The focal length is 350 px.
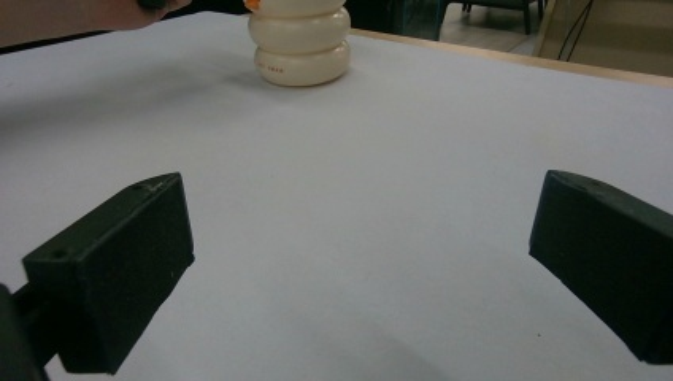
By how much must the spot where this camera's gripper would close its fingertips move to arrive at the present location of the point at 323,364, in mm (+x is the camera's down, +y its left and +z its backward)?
(61, 14, -21)

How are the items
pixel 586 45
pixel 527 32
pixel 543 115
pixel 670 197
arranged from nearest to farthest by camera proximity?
pixel 670 197
pixel 543 115
pixel 586 45
pixel 527 32

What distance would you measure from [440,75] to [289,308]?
0.303 meters

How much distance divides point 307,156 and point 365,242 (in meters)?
0.093

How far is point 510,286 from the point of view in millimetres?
155

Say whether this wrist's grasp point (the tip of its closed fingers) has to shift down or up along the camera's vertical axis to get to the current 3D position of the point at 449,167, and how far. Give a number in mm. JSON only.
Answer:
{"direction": "up", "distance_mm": 22}

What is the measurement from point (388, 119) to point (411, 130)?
0.027 m

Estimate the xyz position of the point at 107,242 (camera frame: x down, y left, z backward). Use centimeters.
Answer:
(0.9, 4.0, -6.0)

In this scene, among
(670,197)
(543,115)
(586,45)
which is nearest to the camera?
(670,197)

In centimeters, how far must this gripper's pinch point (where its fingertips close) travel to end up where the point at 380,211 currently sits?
8.9

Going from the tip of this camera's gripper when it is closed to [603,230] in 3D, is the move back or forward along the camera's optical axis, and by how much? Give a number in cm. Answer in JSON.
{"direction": "back", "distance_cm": 4.2}

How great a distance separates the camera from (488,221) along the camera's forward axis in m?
0.189

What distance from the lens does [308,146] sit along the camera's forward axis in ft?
0.854

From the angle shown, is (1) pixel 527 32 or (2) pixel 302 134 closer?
(2) pixel 302 134

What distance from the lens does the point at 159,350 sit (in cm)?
14.1

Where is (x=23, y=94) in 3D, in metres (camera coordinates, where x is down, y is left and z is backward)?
(-0.103, 0.336, -0.368)

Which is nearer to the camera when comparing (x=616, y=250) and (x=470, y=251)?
(x=616, y=250)

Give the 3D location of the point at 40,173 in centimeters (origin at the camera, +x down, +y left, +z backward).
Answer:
(-1.2, 21.4, -24.8)

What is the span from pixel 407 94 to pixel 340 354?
0.843 ft

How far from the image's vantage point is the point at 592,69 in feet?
1.363

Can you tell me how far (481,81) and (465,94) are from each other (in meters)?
0.039

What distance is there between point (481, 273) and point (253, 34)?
11.76 inches

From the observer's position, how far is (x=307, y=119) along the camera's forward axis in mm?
296

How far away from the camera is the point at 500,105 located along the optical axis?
0.987 feet

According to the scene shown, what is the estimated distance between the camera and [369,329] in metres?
0.143

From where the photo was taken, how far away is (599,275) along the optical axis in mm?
72

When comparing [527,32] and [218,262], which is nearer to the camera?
[218,262]
